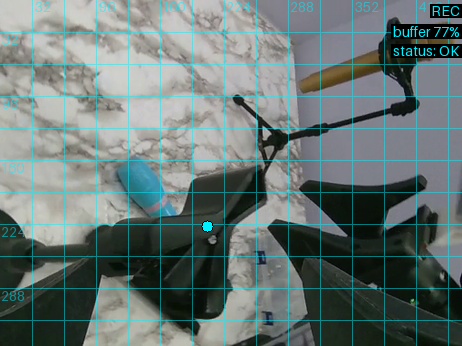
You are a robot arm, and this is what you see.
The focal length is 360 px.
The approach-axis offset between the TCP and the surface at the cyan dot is 0.8 centimetres.
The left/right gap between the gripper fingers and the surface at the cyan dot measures 0.2 centimetres to the right.
